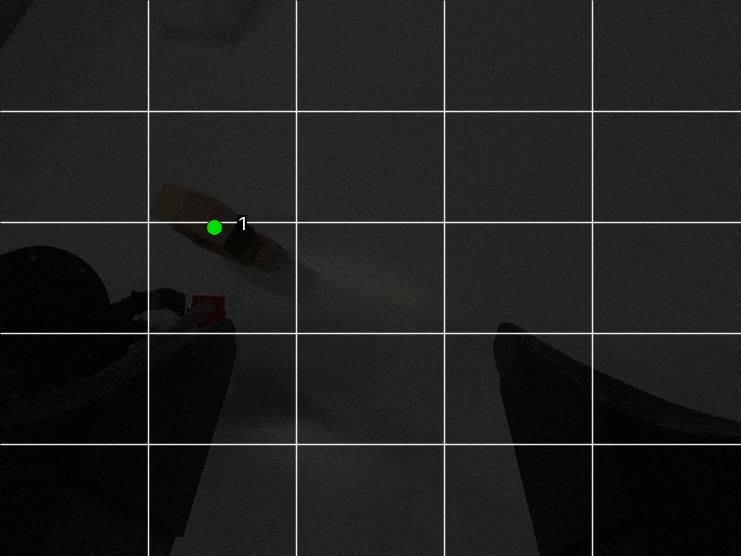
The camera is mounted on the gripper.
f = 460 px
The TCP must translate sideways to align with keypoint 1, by 12.7 cm left.
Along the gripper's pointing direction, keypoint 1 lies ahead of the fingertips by 17.6 cm.
